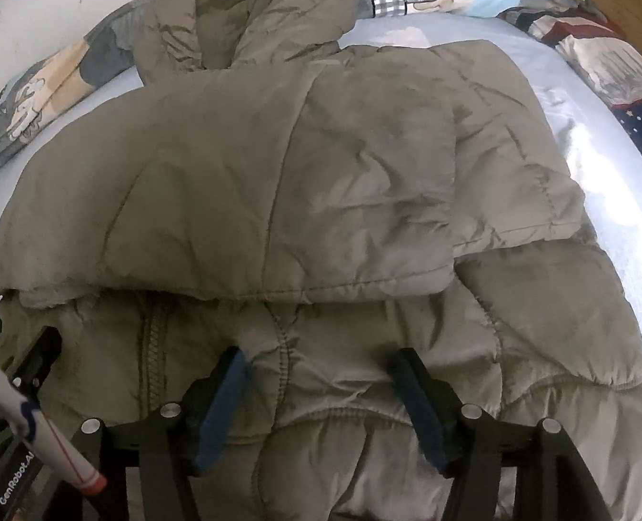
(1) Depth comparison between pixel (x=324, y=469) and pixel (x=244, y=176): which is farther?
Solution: pixel (x=244, y=176)
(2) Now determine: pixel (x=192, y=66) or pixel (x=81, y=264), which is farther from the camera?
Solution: pixel (x=192, y=66)
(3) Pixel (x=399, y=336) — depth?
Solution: ~11.0 centimetres
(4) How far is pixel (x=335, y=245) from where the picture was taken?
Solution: ~10.5 centimetres
